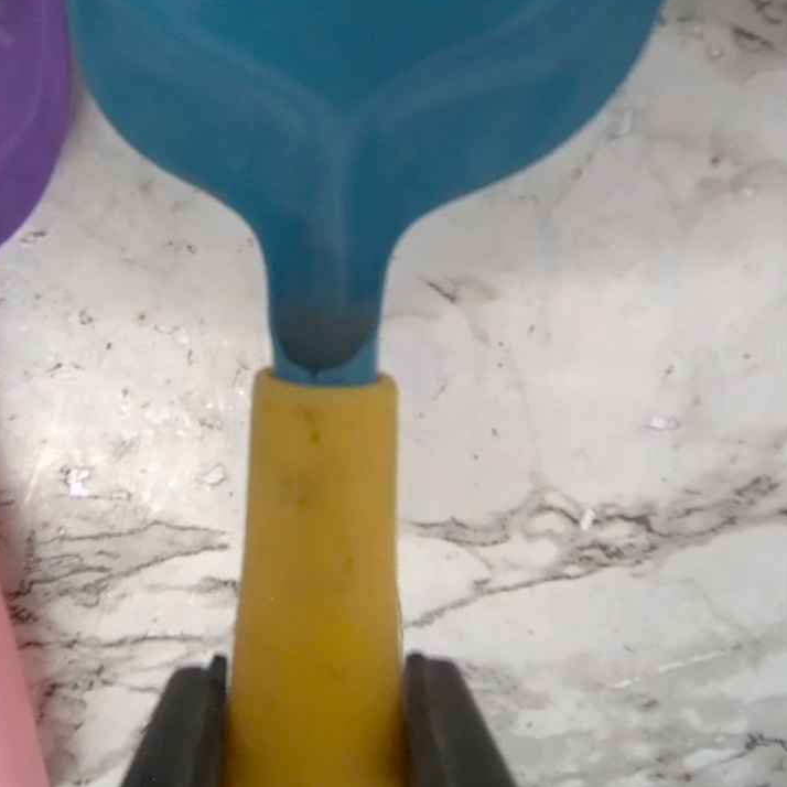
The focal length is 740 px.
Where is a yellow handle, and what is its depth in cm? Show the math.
Position in the image: (314, 763)
Opposite edges: (232, 665), (399, 671)
Apparent span = sqrt((399 - 232)^2 + (671 - 665)^2) = 167 px
Actual span: about 1.7 cm
Depth = focal length * actual span / apparent span = 740 * 1.7 / 167 = 7.5 cm
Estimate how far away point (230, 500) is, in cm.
14.9
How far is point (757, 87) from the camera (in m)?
0.14
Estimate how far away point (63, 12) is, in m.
0.11
